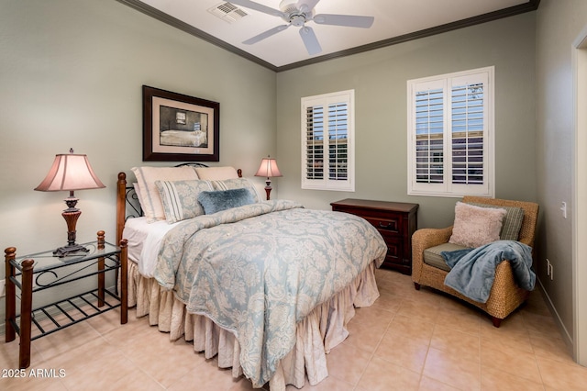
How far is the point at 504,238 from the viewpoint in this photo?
2.94 meters

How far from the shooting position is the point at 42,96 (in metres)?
2.44

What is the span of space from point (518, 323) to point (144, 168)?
366 cm

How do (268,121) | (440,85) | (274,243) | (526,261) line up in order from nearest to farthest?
(274,243) < (526,261) < (440,85) < (268,121)

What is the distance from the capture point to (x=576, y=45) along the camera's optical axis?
190 cm

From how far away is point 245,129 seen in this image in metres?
4.56

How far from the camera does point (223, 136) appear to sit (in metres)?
4.19

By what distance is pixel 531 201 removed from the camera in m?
3.27

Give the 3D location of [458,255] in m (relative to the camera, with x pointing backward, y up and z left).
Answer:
(-2.70, -0.55, -1.51)

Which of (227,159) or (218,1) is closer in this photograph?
(218,1)

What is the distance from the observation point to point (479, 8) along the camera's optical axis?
3.23 m

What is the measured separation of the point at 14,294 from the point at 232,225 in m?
1.64

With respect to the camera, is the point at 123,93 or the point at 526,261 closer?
the point at 526,261

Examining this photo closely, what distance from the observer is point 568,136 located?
2088mm

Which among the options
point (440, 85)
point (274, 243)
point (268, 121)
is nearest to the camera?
point (274, 243)

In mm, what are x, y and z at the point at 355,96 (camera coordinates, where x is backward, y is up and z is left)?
(-4328, 1448, -909)

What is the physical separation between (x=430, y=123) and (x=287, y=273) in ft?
10.1

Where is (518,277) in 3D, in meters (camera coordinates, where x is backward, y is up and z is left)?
(-2.39, -0.67, -1.83)

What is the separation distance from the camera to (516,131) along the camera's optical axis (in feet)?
10.8

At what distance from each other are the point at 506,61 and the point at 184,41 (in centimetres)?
374

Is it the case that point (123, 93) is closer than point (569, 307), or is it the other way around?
point (569, 307)

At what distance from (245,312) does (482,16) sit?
13.2ft

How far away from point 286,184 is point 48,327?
11.6 feet
